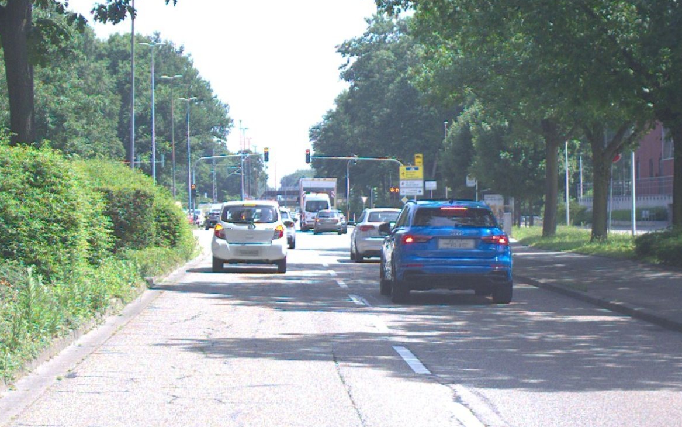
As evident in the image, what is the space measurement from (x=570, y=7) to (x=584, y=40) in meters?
3.04

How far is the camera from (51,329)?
1844 cm

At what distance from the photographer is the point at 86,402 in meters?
15.0

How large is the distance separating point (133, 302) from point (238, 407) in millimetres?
12051

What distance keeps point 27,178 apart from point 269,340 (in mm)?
6334

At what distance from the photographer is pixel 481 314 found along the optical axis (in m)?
27.7

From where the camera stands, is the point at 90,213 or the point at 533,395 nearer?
the point at 533,395

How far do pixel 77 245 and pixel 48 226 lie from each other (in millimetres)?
639

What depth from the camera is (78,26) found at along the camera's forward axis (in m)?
36.4

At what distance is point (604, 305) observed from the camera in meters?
30.8

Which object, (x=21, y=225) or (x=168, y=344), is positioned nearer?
(x=168, y=344)

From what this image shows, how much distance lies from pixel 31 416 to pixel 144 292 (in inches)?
600

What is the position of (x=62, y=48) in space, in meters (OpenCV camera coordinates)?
(-5.11, -3.01, 36.61)

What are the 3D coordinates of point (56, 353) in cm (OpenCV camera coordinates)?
(-257, 126, 1804)

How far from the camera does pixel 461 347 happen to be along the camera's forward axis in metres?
21.8

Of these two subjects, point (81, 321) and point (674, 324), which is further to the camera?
point (674, 324)

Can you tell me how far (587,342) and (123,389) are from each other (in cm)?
775

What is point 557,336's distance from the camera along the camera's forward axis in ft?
78.4

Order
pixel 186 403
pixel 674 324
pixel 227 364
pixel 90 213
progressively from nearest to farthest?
pixel 186 403 → pixel 227 364 → pixel 674 324 → pixel 90 213

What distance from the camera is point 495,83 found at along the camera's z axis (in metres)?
61.8

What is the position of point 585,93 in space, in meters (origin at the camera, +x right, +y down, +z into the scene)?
(5.97, -2.91, 49.24)

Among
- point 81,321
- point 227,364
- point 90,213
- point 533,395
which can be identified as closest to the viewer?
point 533,395

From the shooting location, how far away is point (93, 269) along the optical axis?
25.2 meters
